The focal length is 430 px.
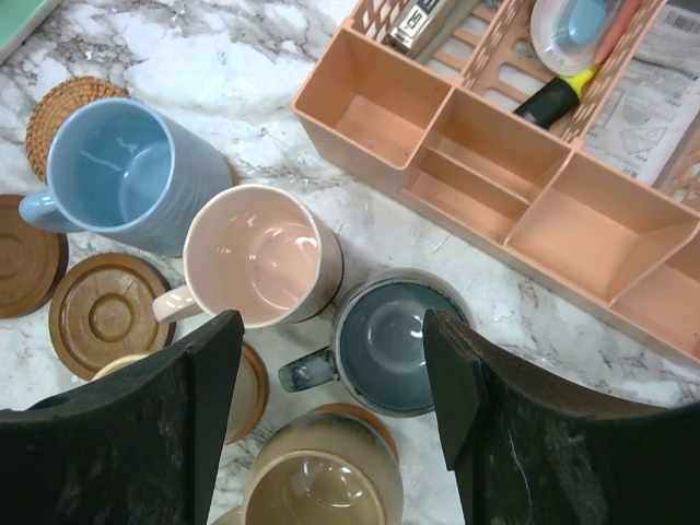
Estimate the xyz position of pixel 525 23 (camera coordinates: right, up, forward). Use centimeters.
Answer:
(13.9, 19.4, 34.2)

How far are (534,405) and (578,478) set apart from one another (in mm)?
11

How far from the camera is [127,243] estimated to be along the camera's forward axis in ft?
0.99

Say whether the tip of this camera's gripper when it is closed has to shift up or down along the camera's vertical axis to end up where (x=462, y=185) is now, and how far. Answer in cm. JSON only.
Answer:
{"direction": "up", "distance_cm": 7.6}

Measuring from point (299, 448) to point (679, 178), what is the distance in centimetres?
31.7

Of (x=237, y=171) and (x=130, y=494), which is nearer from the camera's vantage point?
(x=130, y=494)

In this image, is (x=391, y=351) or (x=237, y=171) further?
(x=237, y=171)

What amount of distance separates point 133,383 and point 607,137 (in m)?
0.35

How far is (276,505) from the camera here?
0.907ft

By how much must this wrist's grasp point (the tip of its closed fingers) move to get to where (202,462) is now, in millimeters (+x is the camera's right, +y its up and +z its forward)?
(-30, -31, -43)

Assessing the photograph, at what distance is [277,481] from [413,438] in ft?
0.36

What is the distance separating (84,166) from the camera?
30.7cm

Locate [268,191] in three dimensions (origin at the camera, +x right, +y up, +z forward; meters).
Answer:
(-0.051, 0.044, 0.264)

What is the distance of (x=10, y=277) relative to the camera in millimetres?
372

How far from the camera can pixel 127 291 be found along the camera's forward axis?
1.174 feet

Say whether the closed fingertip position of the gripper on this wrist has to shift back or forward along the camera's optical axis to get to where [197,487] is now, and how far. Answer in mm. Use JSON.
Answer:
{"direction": "back", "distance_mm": 47}

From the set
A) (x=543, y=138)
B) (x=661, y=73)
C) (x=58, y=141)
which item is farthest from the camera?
(x=661, y=73)

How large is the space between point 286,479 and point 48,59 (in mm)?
423

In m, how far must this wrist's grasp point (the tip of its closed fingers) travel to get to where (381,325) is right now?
0.18

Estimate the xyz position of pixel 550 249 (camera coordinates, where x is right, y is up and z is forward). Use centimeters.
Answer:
(14.2, 1.0, 30.6)

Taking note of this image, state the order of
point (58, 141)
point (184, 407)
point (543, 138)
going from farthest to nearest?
point (58, 141) → point (543, 138) → point (184, 407)

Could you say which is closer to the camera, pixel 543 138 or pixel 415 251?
pixel 543 138

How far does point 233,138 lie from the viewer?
36.7cm

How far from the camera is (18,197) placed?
374mm

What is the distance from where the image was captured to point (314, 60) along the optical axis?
0.36 metres

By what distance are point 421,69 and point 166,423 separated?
0.810ft

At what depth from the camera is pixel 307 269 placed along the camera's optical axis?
1.125ft
